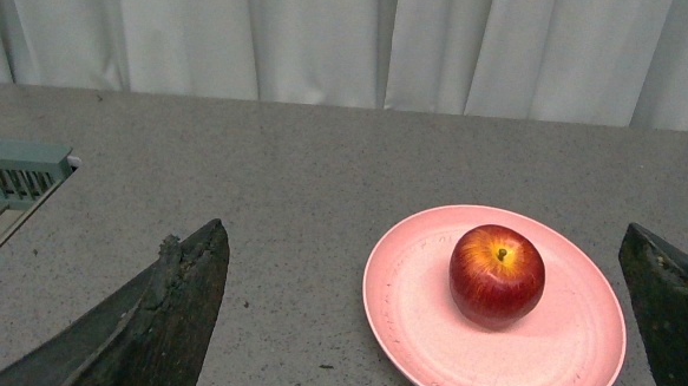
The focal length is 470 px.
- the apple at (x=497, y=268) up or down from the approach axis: down
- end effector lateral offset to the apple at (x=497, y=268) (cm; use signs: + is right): 8.7
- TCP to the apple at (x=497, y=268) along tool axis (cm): 20.1
